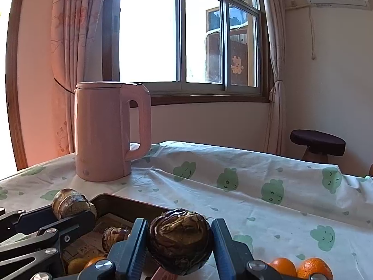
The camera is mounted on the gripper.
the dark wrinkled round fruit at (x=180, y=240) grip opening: 3.5 centimetres.
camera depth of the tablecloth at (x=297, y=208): 33.1 centimetres.
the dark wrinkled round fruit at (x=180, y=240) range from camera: 10.3 centimetres.
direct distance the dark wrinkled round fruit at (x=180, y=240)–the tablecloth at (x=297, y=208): 31.3 centimetres.
